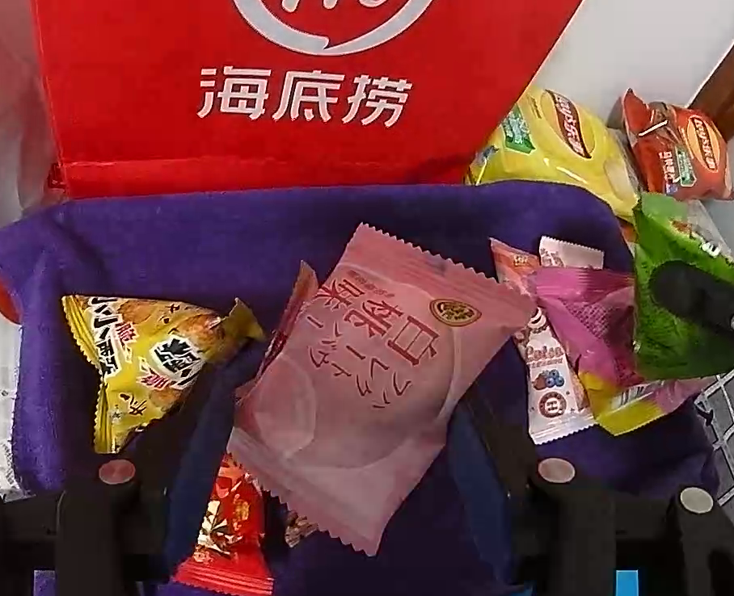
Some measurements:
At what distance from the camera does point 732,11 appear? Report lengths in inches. 14.9 inches
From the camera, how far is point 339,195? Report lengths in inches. 9.9 inches
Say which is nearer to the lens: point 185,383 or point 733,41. point 185,383
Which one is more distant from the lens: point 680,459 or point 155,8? point 680,459
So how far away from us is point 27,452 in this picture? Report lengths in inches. 5.7 inches
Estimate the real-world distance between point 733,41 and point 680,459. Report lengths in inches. 20.4 inches
